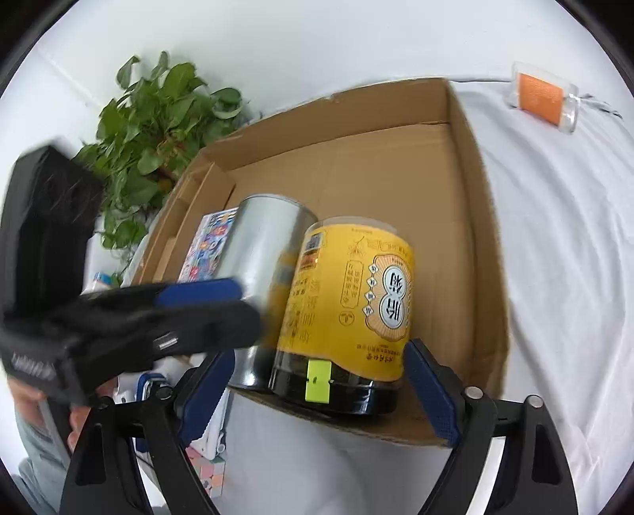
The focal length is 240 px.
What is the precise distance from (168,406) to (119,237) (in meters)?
0.752

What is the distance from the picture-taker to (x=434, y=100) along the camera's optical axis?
21.6 cm

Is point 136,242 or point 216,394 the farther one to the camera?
point 136,242

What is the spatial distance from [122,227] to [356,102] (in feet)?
2.305

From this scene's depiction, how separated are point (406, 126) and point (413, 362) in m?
0.292

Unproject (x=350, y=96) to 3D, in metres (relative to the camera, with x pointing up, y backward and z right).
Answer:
(0.211, -0.242, 0.041)

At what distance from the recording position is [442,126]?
23.9 cm

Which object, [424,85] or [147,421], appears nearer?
[147,421]

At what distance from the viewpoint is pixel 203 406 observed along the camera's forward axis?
0.073 metres

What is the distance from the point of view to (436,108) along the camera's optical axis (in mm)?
224

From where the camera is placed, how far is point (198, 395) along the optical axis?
7.1cm

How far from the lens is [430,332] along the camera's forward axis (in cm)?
16.9

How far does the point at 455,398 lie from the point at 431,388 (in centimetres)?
1.4

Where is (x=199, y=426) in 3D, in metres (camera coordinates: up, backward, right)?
(-0.057, -0.067, -0.043)

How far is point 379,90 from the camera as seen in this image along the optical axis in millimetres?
224

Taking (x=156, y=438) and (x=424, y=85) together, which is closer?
(x=156, y=438)

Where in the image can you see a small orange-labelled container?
[543, 97]

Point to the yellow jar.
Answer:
[349, 301]

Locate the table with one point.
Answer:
(555, 277)

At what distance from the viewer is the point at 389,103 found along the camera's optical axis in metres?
0.238
